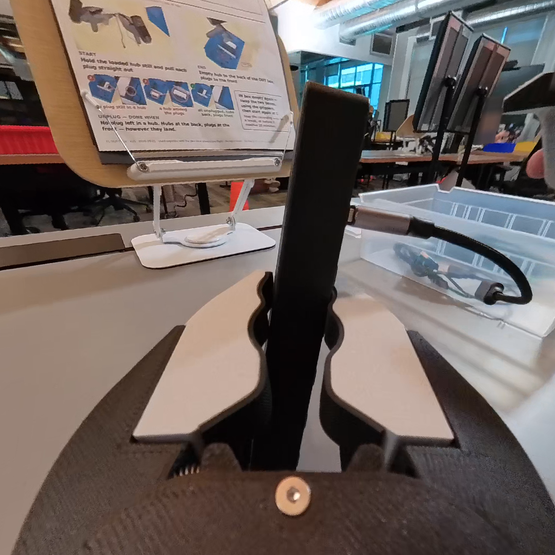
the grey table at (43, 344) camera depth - 30 centimeters
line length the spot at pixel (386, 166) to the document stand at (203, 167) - 251 centimeters
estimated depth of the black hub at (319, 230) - 10 centimeters
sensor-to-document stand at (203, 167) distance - 41 centimeters
